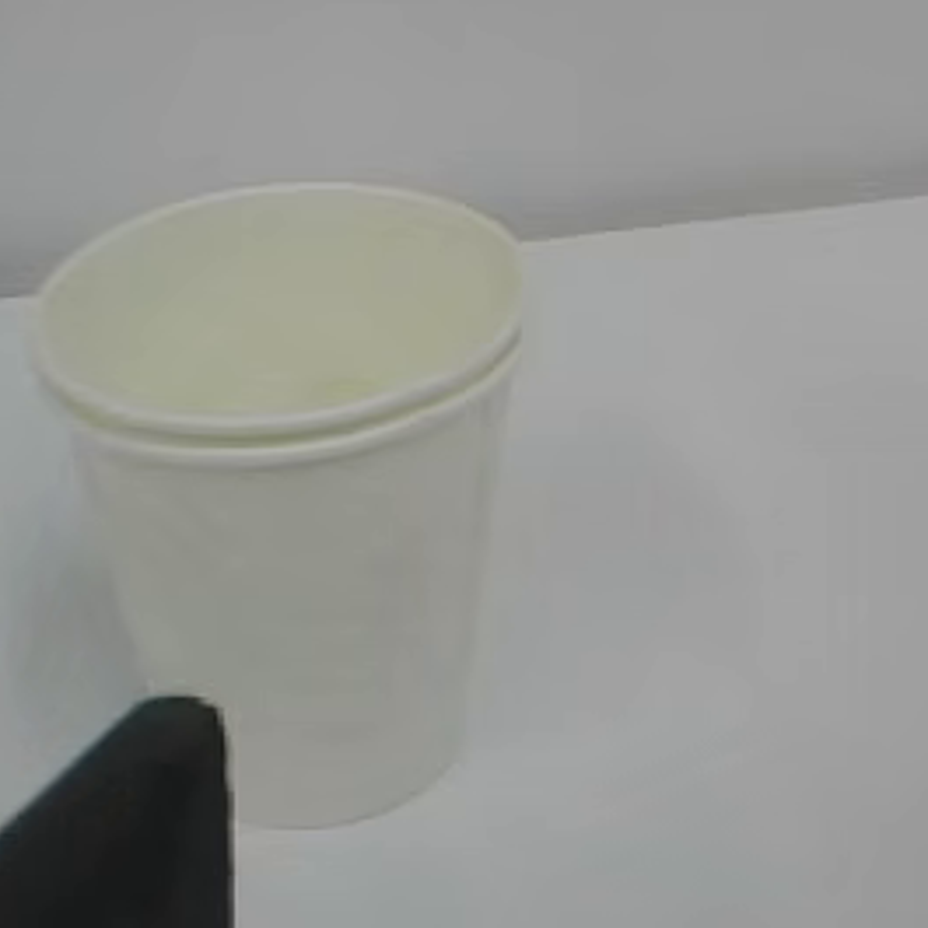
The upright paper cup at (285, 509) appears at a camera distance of 24.3 centimetres.
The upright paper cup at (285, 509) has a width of 6.0 centimetres.
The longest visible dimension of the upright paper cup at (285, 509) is 10.7 centimetres.
